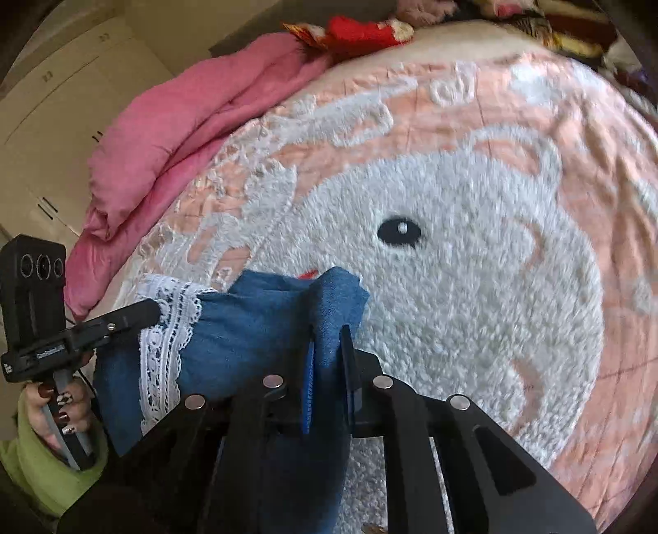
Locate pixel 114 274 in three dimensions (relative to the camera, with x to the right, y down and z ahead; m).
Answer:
(-0.600, 0.011, 0.526)

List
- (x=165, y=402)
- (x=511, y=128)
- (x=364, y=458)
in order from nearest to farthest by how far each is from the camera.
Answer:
(x=364, y=458) < (x=165, y=402) < (x=511, y=128)

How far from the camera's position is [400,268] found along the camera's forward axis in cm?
14.5

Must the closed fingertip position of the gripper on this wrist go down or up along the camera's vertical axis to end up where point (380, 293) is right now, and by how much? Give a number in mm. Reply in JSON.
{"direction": "up", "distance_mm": 23}

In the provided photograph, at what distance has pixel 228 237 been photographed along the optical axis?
259 mm

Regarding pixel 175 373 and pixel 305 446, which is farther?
pixel 175 373

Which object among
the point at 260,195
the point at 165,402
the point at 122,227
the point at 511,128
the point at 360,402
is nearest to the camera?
the point at 360,402

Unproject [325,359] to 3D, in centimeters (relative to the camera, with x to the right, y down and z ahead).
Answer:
(-0.1, 3.7, 10.1)

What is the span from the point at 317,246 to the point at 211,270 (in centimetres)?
12.4

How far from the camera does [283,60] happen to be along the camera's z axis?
671 millimetres

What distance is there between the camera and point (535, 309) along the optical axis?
8.9cm

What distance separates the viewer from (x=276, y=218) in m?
0.231

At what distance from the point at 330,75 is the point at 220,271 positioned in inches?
27.50

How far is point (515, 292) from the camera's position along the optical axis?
0.328 ft

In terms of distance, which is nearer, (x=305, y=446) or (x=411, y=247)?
(x=305, y=446)

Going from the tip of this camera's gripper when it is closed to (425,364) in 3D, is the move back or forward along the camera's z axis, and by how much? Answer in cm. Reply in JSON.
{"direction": "back", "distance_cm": 2.4}

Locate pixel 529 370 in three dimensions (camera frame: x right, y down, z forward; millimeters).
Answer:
(89, 44, 77)

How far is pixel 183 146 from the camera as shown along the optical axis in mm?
498

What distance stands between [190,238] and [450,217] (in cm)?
31.5

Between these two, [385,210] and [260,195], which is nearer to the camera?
[385,210]

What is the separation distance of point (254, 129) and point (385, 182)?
15.12 inches

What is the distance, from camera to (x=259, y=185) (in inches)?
11.36

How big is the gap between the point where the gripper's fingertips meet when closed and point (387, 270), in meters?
0.054

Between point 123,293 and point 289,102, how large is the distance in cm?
62.8

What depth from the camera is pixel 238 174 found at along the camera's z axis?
13.34 inches

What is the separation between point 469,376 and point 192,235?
1.146 feet

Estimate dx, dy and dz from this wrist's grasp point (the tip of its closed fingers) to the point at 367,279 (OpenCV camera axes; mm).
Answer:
(23, -31, 22)
